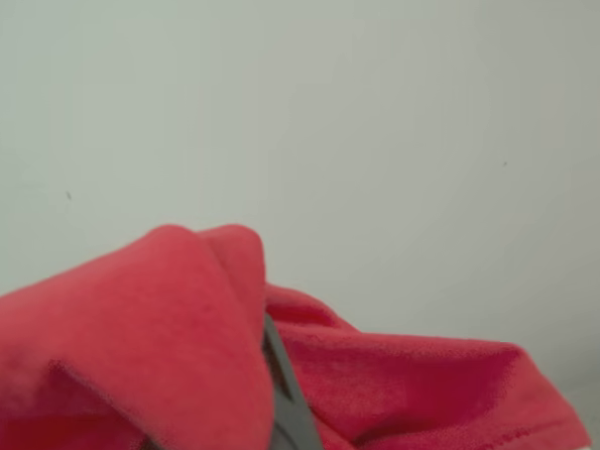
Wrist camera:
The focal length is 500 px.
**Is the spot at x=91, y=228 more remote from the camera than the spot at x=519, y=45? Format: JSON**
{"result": false}

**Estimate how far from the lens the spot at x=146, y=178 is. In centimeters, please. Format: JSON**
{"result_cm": 53.0}

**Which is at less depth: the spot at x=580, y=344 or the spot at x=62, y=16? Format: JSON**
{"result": "spot at x=62, y=16"}

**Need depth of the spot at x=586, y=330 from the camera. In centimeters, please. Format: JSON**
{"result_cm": 73.2}

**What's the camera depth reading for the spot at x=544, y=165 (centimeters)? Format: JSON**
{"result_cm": 65.9}

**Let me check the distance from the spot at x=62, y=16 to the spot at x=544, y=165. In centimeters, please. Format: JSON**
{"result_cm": 57.3}

